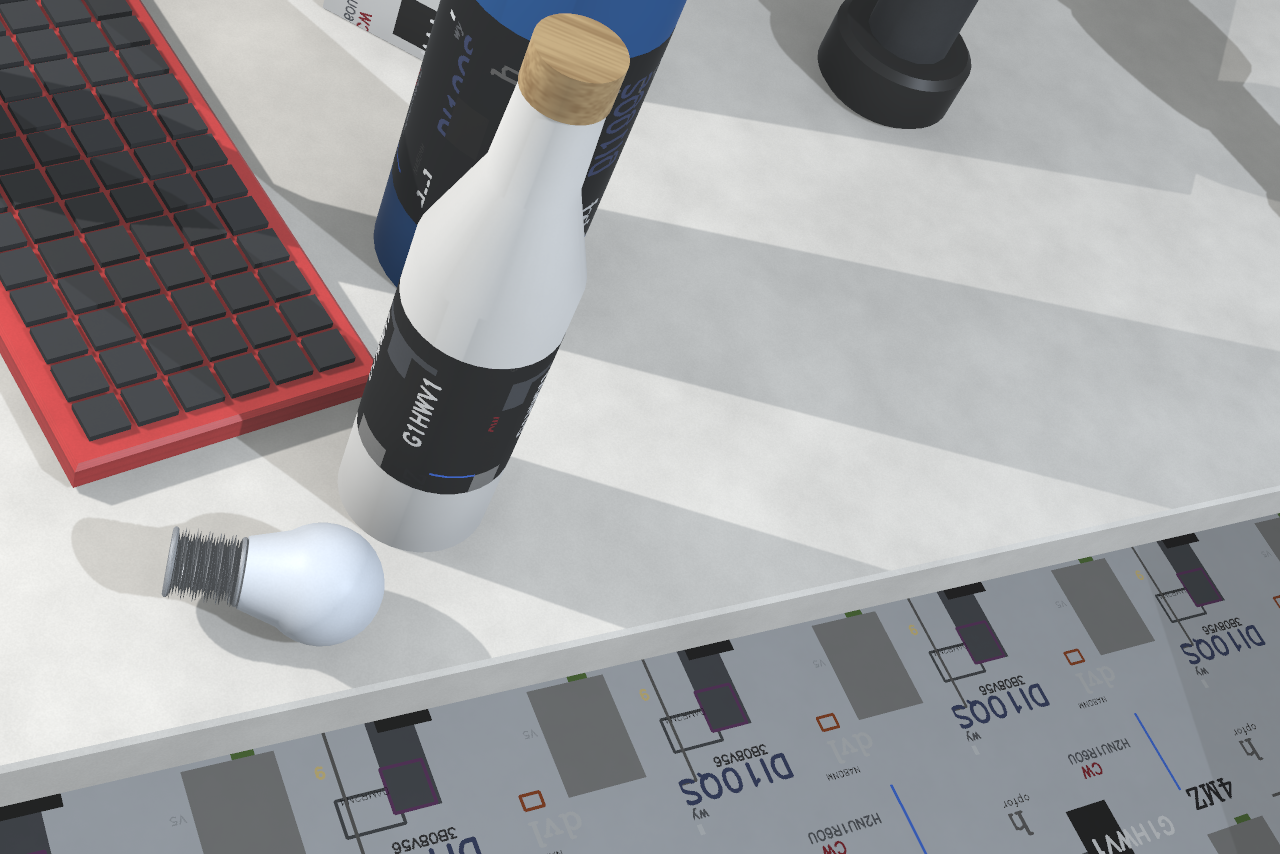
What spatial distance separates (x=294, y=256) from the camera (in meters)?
0.712

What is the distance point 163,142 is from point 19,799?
0.287 meters

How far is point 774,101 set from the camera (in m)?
0.902

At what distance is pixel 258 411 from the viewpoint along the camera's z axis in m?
0.661

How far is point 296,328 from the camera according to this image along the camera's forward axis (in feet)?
2.251

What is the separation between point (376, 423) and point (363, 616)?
0.229 ft

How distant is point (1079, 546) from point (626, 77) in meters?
0.320

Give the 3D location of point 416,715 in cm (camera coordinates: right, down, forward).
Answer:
(-21.2, 27.3, 162.2)

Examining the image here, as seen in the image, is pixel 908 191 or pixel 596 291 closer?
pixel 596 291

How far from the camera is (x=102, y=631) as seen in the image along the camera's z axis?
0.599 meters

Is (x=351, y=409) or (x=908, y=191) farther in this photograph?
(x=908, y=191)

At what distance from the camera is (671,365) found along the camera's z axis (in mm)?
763

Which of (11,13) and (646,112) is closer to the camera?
(11,13)

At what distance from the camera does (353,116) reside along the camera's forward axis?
2.604 ft

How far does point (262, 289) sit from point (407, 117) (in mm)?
92

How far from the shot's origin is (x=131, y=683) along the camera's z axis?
0.591 m

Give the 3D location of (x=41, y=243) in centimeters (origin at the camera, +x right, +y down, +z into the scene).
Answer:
(-23.6, -7.2, 67.5)

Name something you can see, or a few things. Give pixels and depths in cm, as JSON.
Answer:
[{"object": "bulb", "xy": [286, 579], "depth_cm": 59.3}]
